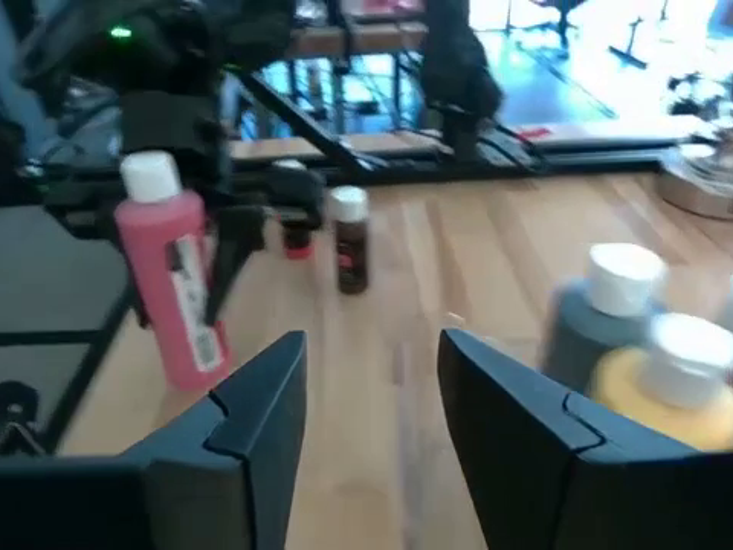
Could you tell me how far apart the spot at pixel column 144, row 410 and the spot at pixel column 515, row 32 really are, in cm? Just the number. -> 466.9
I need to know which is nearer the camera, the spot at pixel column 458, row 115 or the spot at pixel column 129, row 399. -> spot at pixel column 129, row 399
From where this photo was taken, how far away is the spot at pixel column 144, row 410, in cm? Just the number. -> 36.6
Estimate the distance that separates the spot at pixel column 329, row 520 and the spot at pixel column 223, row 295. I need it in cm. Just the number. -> 15.3
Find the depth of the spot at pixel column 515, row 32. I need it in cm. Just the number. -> 425.2
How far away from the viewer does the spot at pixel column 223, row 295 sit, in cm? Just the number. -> 32.1
